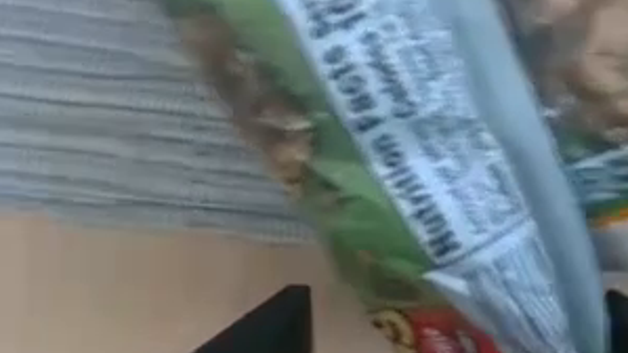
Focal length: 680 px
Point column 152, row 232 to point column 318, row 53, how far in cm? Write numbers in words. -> Five centimetres.
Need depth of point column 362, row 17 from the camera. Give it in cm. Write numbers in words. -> Eight centimetres.
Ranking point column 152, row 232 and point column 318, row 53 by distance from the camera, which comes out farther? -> Point column 152, row 232.
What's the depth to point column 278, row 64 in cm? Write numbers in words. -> Eight centimetres.
